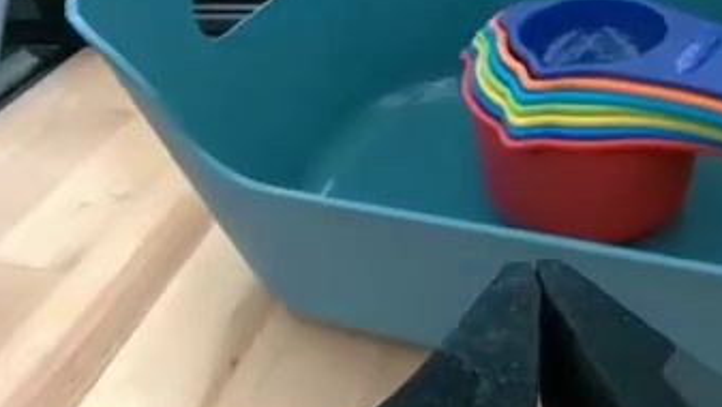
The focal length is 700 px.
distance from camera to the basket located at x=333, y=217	17.4 cm
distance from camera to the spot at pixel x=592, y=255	13.7 cm
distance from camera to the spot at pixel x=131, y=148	35.5 cm
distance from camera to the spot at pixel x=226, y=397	22.6 cm
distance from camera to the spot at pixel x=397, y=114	31.6 cm
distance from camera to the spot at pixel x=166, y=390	23.4 cm
